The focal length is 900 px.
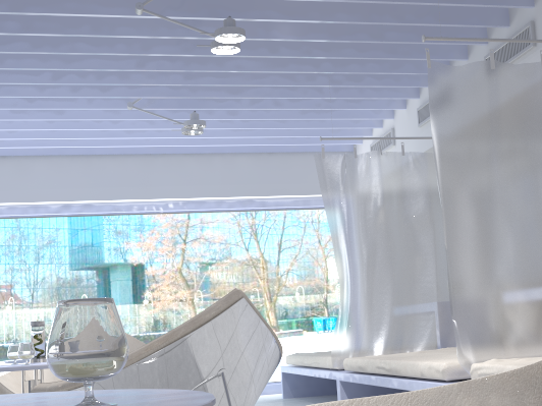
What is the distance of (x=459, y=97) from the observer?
4332 millimetres

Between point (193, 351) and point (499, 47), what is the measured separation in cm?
357

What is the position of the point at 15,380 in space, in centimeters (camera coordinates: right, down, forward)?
(-135, 94, 492)

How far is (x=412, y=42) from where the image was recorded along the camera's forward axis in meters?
5.96

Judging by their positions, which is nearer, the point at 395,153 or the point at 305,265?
the point at 395,153

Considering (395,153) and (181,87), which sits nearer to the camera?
(395,153)

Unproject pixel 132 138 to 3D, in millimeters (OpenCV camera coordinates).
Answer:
(-1294, -603, 8736)

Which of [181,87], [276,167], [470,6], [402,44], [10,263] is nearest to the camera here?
[470,6]

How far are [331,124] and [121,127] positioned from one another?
1879 millimetres

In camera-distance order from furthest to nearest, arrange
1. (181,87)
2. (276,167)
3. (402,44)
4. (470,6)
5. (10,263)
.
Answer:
(10,263) > (276,167) > (181,87) > (402,44) > (470,6)

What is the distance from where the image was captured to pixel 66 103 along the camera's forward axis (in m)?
7.27

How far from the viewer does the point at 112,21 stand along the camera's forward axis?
5632 mm

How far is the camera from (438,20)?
5637 mm

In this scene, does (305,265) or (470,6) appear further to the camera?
(305,265)

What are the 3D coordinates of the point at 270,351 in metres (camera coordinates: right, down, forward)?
(0.00, 0.56, 3.39)

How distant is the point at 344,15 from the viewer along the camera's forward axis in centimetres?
553

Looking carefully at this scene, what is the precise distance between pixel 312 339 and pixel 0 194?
4070mm

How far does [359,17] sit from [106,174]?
417cm

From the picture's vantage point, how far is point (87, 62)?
6.28 m

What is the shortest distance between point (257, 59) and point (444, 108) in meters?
2.44

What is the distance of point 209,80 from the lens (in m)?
6.77

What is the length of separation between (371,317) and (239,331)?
3.32 metres

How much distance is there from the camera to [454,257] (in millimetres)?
4235
